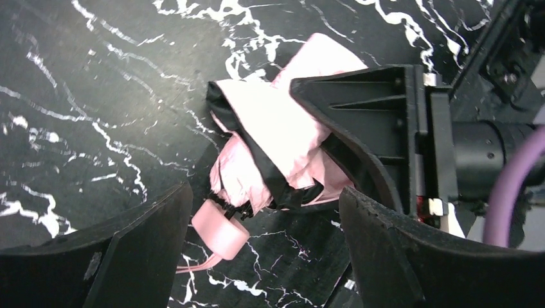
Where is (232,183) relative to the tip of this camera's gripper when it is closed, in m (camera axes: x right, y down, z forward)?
(-0.022, 0.001, 0.047)

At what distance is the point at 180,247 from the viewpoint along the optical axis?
0.13 meters

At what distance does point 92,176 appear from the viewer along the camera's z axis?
0.21 m

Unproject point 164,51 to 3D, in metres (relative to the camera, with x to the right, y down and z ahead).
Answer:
(-0.083, -0.085, 0.222)

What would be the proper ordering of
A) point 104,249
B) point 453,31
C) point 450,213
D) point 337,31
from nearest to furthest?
1. point 104,249
2. point 450,213
3. point 337,31
4. point 453,31

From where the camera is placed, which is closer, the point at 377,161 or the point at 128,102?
the point at 377,161

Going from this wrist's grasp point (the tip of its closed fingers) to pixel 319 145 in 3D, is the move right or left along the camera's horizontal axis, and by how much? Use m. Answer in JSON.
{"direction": "right", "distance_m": 0.042}

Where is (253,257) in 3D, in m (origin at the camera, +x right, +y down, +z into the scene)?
(-0.013, 0.093, 0.255)

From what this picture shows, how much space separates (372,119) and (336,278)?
181mm

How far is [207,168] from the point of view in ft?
0.78

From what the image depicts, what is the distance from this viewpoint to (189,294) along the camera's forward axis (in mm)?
239

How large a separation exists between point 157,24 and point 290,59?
115 millimetres

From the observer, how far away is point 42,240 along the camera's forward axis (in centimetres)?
20.3

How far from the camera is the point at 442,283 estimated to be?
0.201ft

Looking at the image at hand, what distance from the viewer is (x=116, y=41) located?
211 millimetres

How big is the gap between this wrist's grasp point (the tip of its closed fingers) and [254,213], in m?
0.07

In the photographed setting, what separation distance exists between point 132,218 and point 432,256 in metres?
0.09

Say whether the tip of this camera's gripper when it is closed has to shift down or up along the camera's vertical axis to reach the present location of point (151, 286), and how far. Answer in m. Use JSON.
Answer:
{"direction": "down", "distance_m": 0.030}

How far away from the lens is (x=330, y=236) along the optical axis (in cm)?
27.9

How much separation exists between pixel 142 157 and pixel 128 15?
0.11m

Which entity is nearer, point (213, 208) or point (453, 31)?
point (213, 208)

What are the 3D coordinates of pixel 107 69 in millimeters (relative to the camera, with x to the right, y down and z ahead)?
(-123, -67, 210)

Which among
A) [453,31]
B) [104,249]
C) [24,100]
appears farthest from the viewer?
[453,31]

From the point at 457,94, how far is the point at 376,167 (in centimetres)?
23.8

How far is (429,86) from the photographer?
17.2 centimetres

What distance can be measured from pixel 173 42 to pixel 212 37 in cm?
3.2

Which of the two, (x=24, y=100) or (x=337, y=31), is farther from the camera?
(x=337, y=31)
